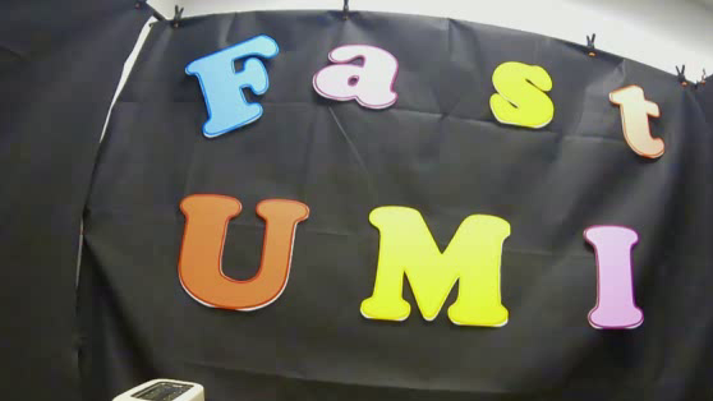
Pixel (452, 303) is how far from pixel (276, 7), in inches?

~44.8 inches

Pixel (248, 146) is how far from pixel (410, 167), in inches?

~16.0 inches

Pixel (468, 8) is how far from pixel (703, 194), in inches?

~38.5 inches

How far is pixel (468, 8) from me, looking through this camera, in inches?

Pixel (468, 8) sits about 47.1 inches away.

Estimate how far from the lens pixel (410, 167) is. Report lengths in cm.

Estimated at 99.1 centimeters.

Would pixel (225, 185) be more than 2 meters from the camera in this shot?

no

